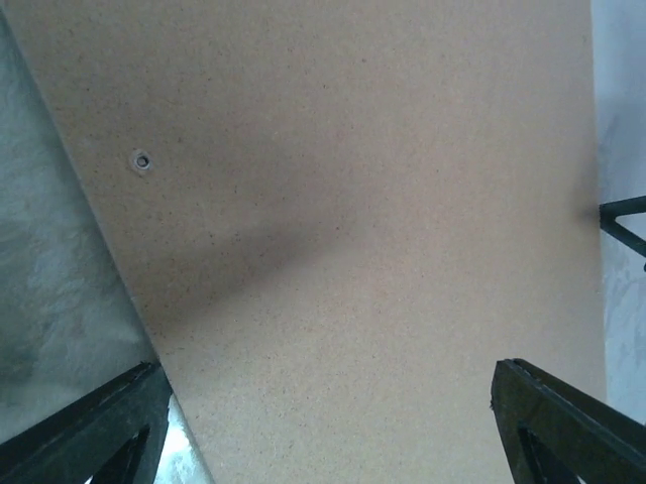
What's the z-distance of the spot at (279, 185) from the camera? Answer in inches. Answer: 4.6
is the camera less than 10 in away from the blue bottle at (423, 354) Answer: not in view
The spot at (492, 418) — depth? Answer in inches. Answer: 8.3
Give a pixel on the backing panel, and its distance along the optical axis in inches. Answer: (333, 202), 5.1 in
